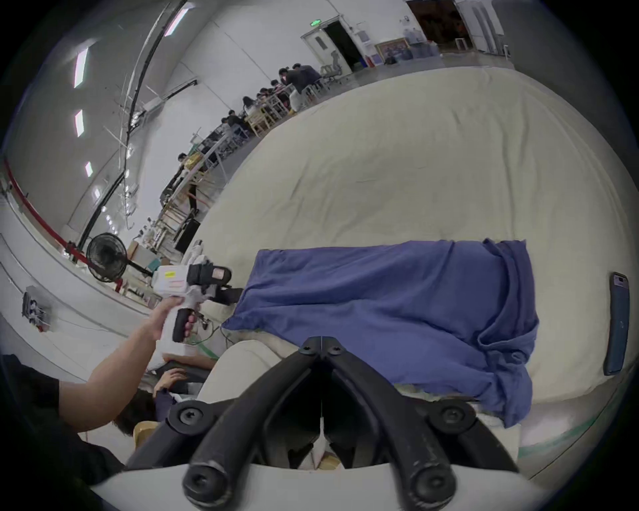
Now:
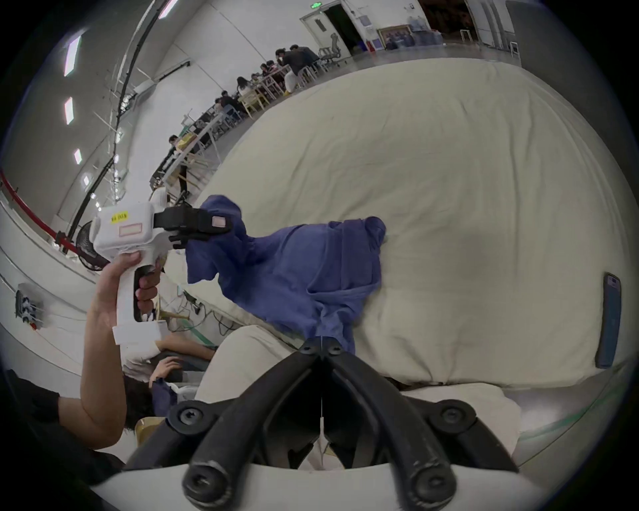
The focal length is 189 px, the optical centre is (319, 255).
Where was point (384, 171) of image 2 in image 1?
[377, 188]
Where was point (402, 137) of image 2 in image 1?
[396, 152]
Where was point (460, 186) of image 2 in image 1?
[452, 197]
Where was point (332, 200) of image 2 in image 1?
[327, 219]
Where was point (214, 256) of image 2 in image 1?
moved
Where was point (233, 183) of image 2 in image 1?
[238, 203]
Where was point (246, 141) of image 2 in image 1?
[250, 162]
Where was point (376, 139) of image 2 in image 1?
[370, 156]
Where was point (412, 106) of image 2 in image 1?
[406, 120]
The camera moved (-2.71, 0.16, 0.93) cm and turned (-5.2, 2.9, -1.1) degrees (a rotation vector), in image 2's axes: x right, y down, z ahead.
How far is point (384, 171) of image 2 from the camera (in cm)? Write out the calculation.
Same point in image 1: (377, 188)
Lens distortion: too large to triangulate
Estimated depth ~ 33.6 cm
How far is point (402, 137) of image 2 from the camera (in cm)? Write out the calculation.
Same point in image 1: (396, 152)
Lens distortion: too large to triangulate
Estimated depth ~ 35.4 cm
